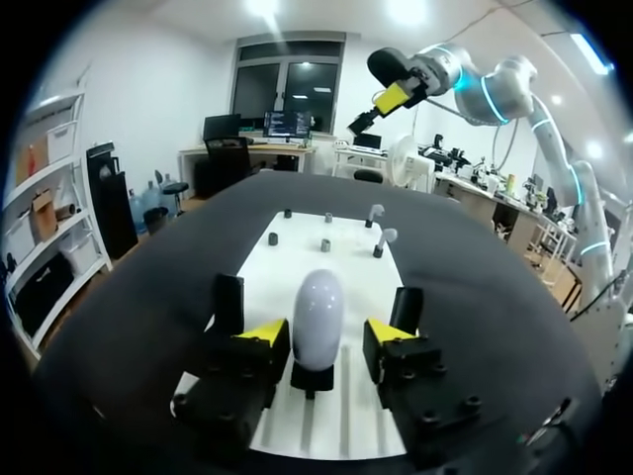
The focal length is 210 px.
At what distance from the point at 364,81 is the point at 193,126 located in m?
2.383

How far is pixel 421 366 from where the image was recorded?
6.4cm

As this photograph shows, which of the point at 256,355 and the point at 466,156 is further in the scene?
the point at 466,156

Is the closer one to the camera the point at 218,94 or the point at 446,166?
the point at 446,166

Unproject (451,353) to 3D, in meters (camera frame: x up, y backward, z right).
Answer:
(-0.088, -0.125, 0.099)

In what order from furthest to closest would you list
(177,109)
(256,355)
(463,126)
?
1. (463,126)
2. (177,109)
3. (256,355)

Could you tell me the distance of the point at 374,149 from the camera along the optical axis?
2275mm

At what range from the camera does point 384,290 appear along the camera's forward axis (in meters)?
0.183

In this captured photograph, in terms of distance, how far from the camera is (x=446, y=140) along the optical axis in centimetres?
231.0

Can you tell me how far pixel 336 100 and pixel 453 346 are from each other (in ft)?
9.816

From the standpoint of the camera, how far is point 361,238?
270 mm

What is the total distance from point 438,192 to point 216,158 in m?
2.038

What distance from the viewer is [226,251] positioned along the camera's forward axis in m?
0.219

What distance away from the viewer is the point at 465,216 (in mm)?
474

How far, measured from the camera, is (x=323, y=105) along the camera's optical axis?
246.0cm

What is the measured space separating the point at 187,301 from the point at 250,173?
1.797 metres

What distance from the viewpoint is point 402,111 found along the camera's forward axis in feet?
7.511

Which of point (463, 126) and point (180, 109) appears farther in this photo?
point (463, 126)

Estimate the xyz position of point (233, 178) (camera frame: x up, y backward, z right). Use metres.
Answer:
(0.587, -1.738, -0.853)

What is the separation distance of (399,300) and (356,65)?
3122 mm

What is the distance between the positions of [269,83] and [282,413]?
11.208 ft

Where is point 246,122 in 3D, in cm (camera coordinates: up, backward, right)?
(183.6, -265.2, -121.3)

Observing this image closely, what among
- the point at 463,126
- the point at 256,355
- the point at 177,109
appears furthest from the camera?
the point at 463,126
